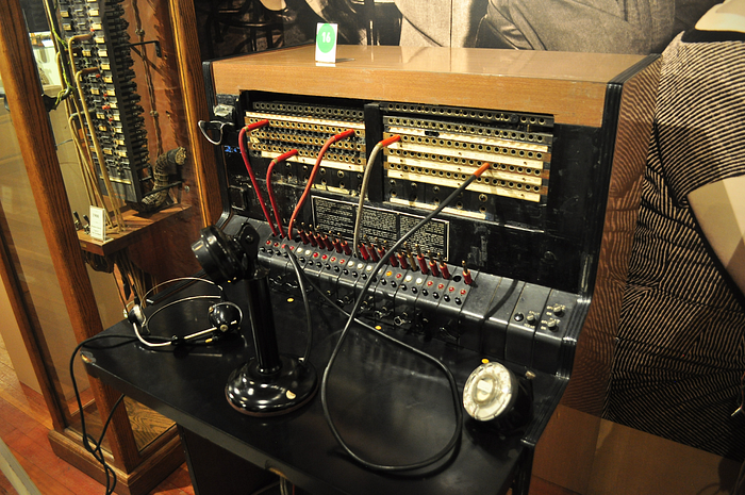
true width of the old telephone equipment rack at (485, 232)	62.4 centimetres
